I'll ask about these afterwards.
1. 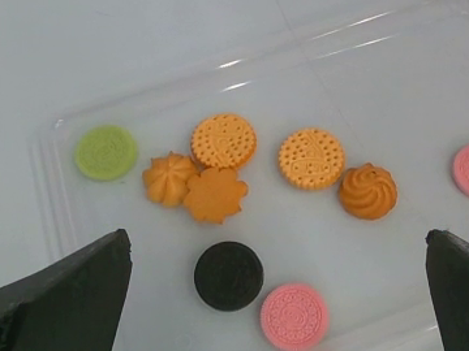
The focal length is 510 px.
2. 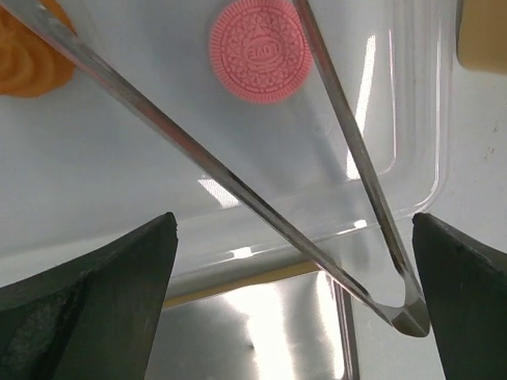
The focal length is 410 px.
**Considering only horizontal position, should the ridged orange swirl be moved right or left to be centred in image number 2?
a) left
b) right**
b

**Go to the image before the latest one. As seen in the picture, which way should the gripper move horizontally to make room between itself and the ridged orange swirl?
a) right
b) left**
b

